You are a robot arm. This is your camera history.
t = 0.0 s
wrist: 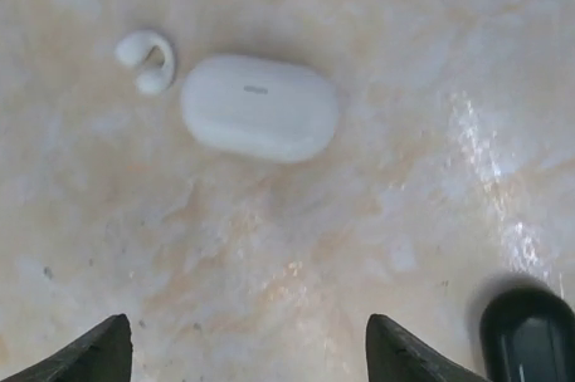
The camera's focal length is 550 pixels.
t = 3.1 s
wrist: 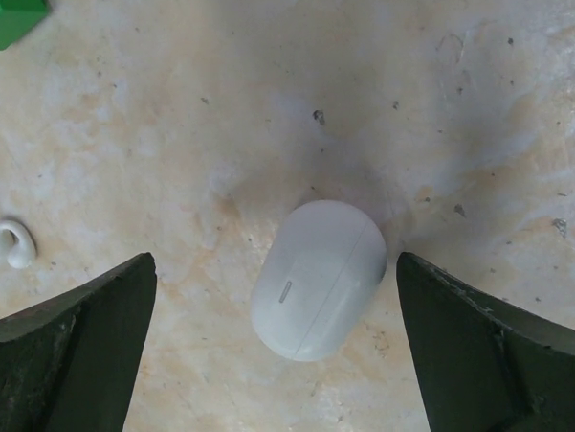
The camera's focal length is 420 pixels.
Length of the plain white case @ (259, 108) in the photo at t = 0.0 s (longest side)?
The estimated length of the plain white case @ (259, 108) in the photo at t = 0.0 s is 6.7 cm.
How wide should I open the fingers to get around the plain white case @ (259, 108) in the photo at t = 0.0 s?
The width of the plain white case @ (259, 108) in the photo at t = 0.0 s is 3.9 cm.
